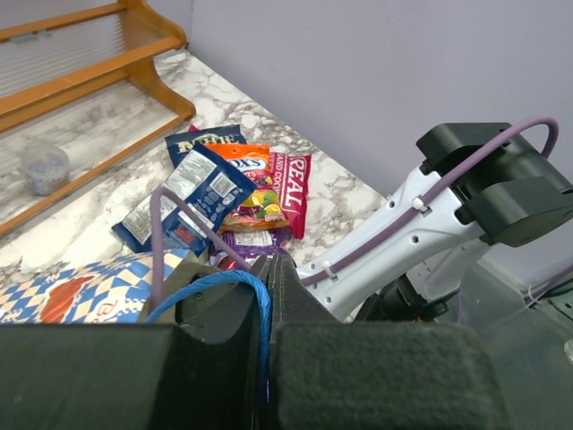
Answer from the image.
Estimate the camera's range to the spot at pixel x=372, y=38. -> Roughly 677 mm.
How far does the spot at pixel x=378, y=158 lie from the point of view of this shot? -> Roughly 809 mm.
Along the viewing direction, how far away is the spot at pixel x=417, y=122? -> Roughly 716 mm.
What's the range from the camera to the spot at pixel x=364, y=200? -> Roughly 776 mm.
